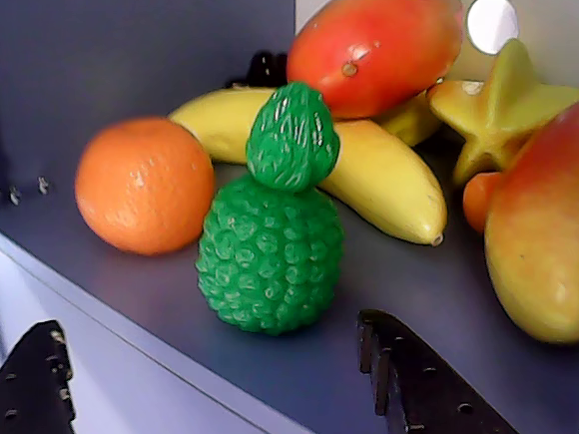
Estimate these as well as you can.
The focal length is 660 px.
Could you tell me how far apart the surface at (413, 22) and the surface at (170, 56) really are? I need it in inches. Around 5.6 in, point to point.
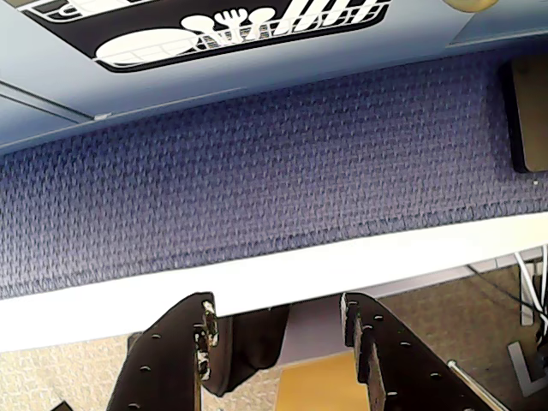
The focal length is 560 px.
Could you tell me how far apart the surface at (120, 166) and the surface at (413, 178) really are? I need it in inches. Around 5.9 in, point to point.
